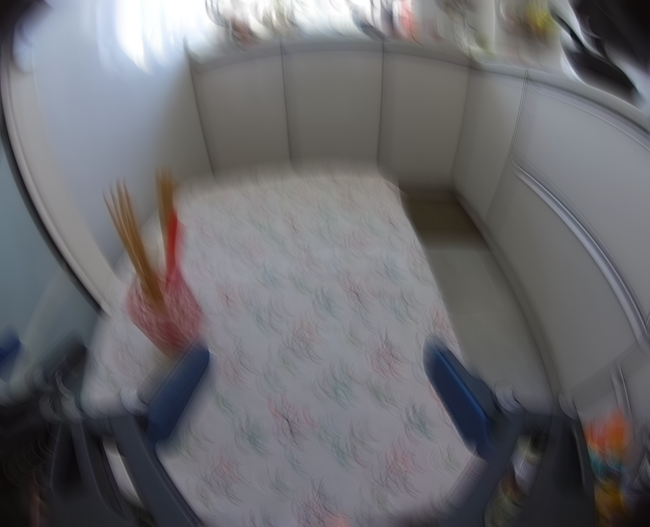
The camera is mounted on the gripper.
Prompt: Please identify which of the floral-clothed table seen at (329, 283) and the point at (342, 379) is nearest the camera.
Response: the point at (342, 379)

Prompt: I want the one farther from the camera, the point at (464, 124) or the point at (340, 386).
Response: the point at (464, 124)

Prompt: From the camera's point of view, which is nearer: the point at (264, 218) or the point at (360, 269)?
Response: the point at (360, 269)

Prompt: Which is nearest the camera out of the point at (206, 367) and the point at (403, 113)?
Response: the point at (206, 367)

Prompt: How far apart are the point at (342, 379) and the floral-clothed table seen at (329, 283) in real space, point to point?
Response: 0.162 meters

